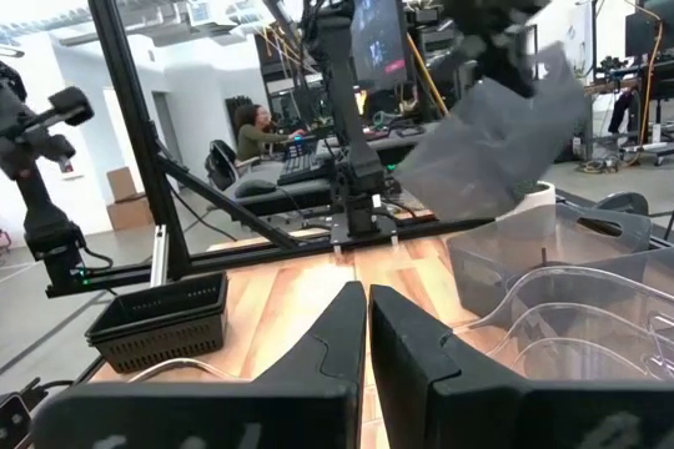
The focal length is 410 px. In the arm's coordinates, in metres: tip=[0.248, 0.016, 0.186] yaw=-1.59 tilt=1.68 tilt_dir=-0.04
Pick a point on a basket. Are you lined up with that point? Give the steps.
Basket: at (161, 324)
Where the gripper would land if lowered vertically: below the image
Gap right in the image ≈ -0.241 m
Gap up in the image ≈ 0.328 m
Image right, in the arm's axes = (cos(yaw), sin(yaw)) = (cos(-1.59), sin(-1.59)) = (-0.019, -1.000)
Image up, in the arm's axes = (-sin(yaw), cos(yaw)) = (1.000, -0.019)
Move = gap right · image right + gap up · image up = -0.241 · (-0.019, -1.000) + 0.328 · (1.000, -0.019) = (0.333, 0.235) m
Target = tip + move = (0.248, 0.016) + (0.333, 0.235) = (0.581, 0.251) m
Length of the move = √(0.333² + 0.235²) = 0.408 m
Lined up (within 0.02 m)? 0.408 ≥ 0.02, so no
